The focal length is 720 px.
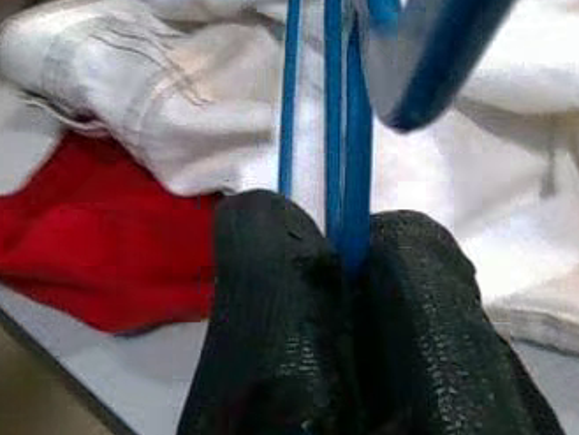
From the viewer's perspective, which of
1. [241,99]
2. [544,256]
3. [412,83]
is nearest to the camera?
[412,83]

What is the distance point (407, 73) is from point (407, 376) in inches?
1.06

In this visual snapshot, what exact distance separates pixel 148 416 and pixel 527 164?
0.474 ft

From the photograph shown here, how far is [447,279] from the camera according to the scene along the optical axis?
0.075 m

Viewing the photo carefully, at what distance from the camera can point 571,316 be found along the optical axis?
0.668 feet

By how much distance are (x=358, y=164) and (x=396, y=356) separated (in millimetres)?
25

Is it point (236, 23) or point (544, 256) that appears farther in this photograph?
point (236, 23)

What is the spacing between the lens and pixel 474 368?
6.3cm

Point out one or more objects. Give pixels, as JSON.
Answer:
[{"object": "wire", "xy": [329, 22]}]

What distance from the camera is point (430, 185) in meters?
0.212

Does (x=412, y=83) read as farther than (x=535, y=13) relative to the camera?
No

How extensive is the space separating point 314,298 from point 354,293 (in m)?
0.013

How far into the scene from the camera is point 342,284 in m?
0.082

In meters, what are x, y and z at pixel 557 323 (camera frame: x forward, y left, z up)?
(0.207, -0.078, -0.031)

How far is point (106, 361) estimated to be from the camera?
232 mm

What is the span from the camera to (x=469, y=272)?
0.269 ft

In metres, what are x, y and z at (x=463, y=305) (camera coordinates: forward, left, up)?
(0.072, -0.018, -0.009)

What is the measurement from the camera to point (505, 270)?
0.204 metres
